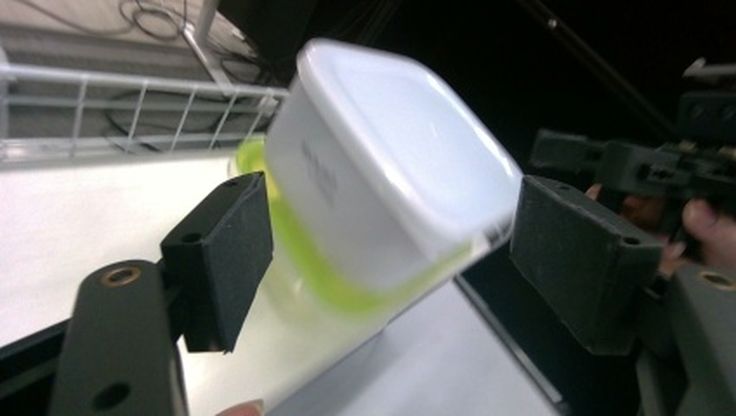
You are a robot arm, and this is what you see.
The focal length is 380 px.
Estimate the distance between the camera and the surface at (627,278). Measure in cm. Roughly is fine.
8
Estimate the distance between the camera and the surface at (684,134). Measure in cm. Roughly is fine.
28
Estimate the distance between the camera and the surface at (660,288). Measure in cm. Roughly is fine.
8
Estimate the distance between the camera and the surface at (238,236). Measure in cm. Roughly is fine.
9
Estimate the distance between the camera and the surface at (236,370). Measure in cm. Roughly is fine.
17
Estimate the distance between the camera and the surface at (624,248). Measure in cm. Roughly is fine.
7
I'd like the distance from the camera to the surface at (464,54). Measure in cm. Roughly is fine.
120
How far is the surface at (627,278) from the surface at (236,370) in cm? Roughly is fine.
16
